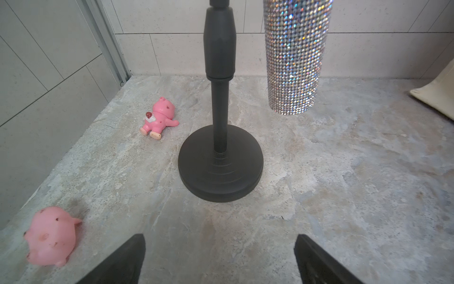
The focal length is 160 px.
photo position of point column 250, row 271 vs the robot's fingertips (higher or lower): Lower.
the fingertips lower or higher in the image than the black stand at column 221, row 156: Lower.
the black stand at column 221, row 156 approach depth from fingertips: 11.2 centimetres.
